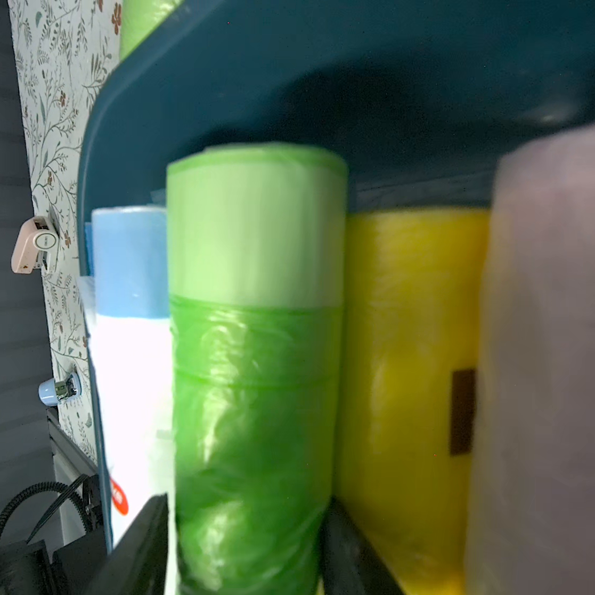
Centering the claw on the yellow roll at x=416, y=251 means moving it 36 mm to the right and 64 mm up.
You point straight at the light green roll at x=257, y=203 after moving 1 mm to the right and 76 mm up.
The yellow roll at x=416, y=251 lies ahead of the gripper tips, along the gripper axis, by 13 mm.
